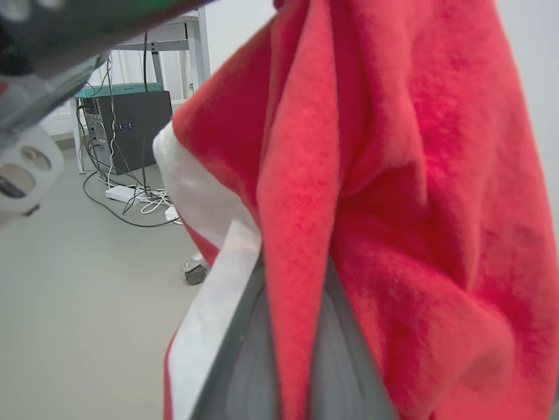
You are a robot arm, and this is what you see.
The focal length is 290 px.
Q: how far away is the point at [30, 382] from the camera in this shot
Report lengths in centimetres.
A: 62.9 centimetres
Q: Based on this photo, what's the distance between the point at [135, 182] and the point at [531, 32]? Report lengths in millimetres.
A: 1757 millimetres
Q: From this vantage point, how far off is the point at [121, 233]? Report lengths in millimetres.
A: 1193 millimetres
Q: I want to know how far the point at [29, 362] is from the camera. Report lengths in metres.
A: 0.675 metres
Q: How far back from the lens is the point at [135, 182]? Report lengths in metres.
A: 1.668 metres
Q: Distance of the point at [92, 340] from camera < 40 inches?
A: yes
